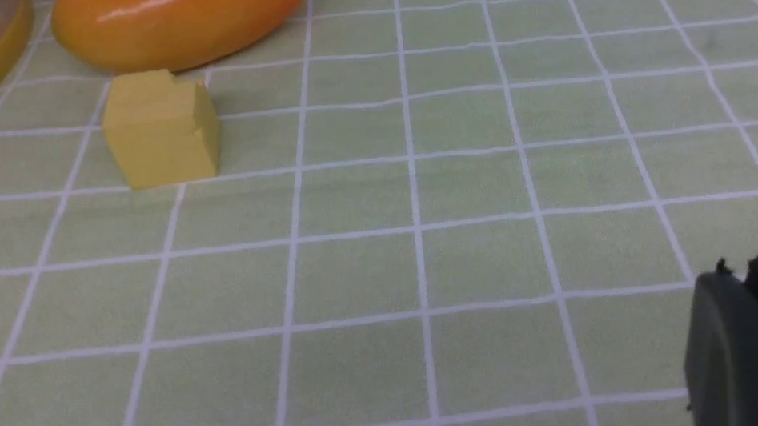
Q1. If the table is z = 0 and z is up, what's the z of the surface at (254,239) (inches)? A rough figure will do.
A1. It's 0 inches up.

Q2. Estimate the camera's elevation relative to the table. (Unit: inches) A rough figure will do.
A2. It's 9 inches up.

